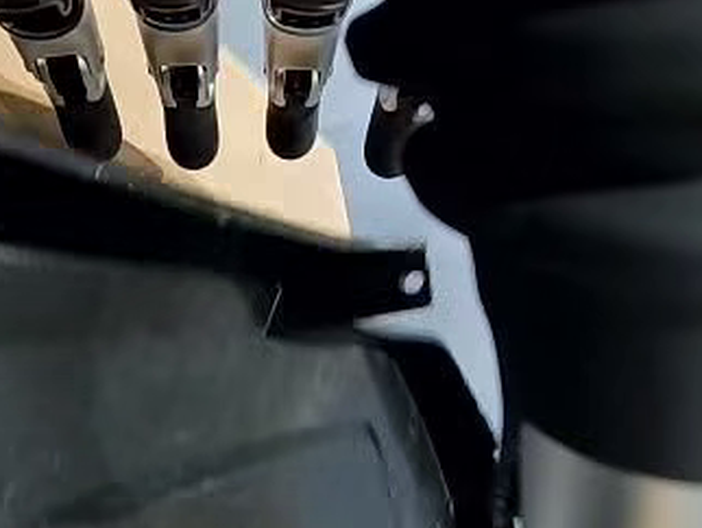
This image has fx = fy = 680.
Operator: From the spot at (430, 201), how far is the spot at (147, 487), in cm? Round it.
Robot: 11 cm
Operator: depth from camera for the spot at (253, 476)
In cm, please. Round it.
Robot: 18 cm
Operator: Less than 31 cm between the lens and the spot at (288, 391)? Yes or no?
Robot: yes
